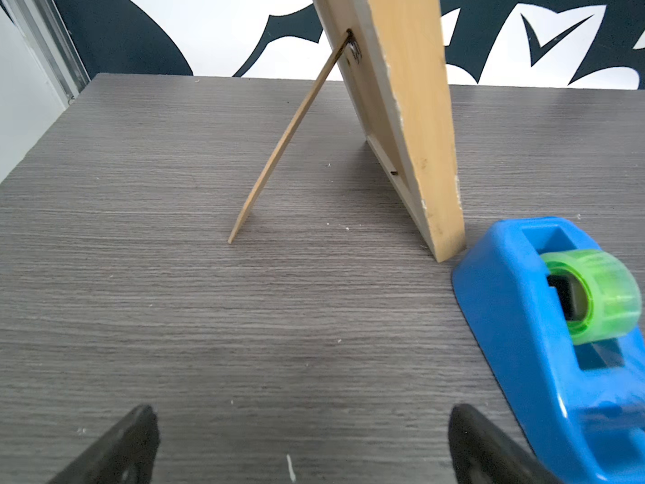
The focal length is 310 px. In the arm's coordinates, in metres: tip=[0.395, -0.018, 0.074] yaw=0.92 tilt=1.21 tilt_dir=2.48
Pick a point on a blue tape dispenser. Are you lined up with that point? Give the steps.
Blue tape dispenser: at (538, 367)
Spot straight below the gripper: (292, 465)
Gap right in the image ≈ 0.111 m
Gap up in the image ≈ 0.031 m
Image right, in the arm's axes = (cos(yaw), sin(yaw)) = (cos(0.92), sin(0.92)) = (0.606, 0.796)
Image up, in the arm's axes = (-sin(yaw), cos(yaw)) = (-0.796, 0.606)
Move = gap right × image right + gap up × image up = 0.111 × (0.606, 0.796) + 0.031 × (-0.796, 0.606) = (0.043, 0.107) m
Goal = tip + move = (0.395, -0.018) + (0.043, 0.107) = (0.438, 0.089) m
Length of the move = √(0.043² + 0.107²) = 0.115 m
Lined up (within 0.02 m)? 0.115 ≥ 0.02, so no
